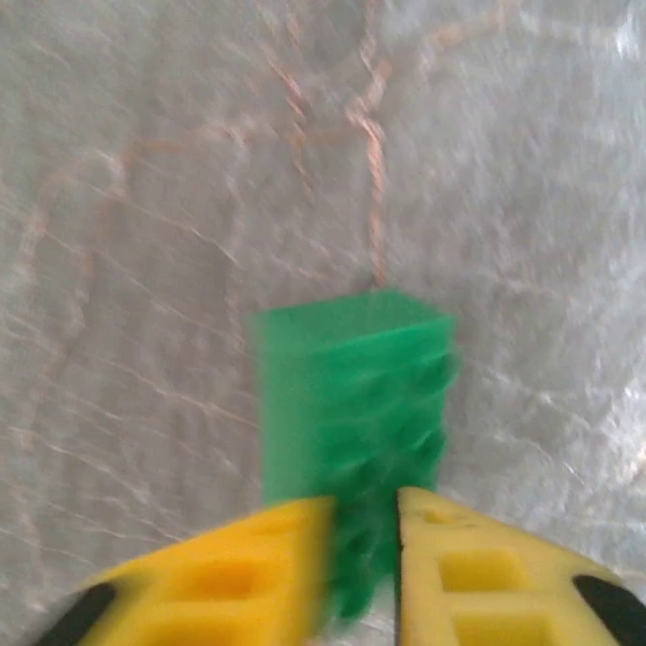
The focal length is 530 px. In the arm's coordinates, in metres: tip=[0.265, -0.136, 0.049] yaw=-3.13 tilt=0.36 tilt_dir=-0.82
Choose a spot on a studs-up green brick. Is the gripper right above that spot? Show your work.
Studs-up green brick: at (355, 369)
Where the gripper would land: (358, 520)
Gap right in the picture ≈ -0.001 m
Gap up in the picture ≈ 0.027 m
Picture right, in the arm's axes = (cos(yaw), sin(yaw)) = (cos(-3.13), sin(-3.13)) = (-1.000, -0.012)
Picture up, in the arm's axes = (-sin(yaw), cos(yaw)) = (0.012, -1.000)
Move = gap right · picture right + gap up · picture up = -0.001 · (-1.000, -0.012) + 0.027 · (0.012, -1.000) = (0.001, -0.027) m
Target = tip + move = (0.265, -0.136) + (0.001, -0.027) = (0.266, -0.163) m
Length of the move = √(0.001² + (-0.027)²) = 0.027 m
Lined up (within 0.02 m)? 0.027 ≥ 0.02, so no
